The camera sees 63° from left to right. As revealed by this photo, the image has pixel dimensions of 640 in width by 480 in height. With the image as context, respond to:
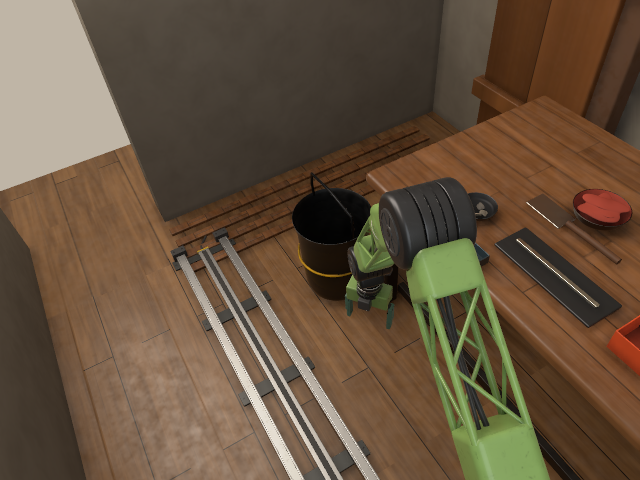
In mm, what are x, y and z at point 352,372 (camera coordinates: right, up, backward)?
(133, -543, -2153)

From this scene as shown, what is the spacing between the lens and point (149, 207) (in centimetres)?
293.0

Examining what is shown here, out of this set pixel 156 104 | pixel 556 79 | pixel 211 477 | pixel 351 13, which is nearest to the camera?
pixel 211 477

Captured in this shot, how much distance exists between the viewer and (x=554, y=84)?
2.23 m

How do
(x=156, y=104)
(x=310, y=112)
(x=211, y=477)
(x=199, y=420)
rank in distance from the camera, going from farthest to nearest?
(x=310, y=112) → (x=156, y=104) → (x=199, y=420) → (x=211, y=477)

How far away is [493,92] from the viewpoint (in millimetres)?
2519

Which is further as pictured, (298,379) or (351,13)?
(351,13)

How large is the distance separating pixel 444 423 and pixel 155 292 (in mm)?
1433

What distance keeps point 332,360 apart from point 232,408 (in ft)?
1.46

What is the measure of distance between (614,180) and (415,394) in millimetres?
1060

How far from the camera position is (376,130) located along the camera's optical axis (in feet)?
10.55

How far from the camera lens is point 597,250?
157.5 centimetres

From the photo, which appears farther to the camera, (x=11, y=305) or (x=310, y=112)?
(x=310, y=112)

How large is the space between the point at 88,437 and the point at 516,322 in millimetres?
1652

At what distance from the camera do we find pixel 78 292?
254.7 centimetres

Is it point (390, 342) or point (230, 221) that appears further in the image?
point (230, 221)

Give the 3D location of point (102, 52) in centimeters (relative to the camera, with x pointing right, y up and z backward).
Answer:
(-88.5, 76.3, -213.8)

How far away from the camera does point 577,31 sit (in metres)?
2.03

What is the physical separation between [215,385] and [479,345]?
61.20 inches

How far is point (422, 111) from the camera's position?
3.32 metres

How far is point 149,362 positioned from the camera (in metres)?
2.25

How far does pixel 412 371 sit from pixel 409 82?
176.3 cm

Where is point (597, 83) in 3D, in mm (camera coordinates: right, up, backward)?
(1100, 620, -2083)
